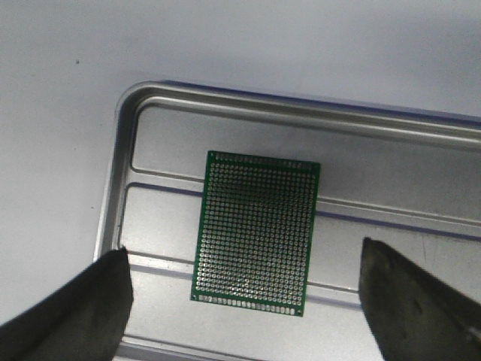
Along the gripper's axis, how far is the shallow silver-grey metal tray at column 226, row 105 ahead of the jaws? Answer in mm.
That'd be 100 mm.
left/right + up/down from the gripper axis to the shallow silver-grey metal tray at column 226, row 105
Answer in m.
Move the gripper 0.010 m to the left and 0.034 m up.
